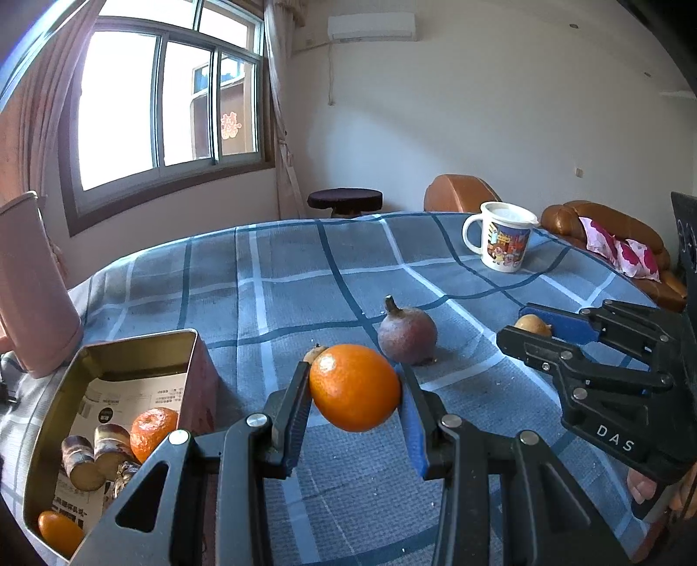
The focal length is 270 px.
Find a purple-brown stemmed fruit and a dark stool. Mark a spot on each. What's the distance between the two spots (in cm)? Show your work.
Purple-brown stemmed fruit: pixel (407, 335), depth ≈ 20.0 cm
Dark stool: pixel (347, 203), depth ≈ 197.6 cm
Gap in the image plane ≈ 77.6 cm
Depth gap = 197.6 − 20.0 = 177.6 cm
Distance = √(gap in the image plane² + depth gap²) = √(77.6² + 177.6²) = 193.8 cm
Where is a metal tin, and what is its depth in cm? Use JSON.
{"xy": [180, 350], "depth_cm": 19.2}
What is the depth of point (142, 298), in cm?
28.6
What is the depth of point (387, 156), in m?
2.17
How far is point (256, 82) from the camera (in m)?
1.58
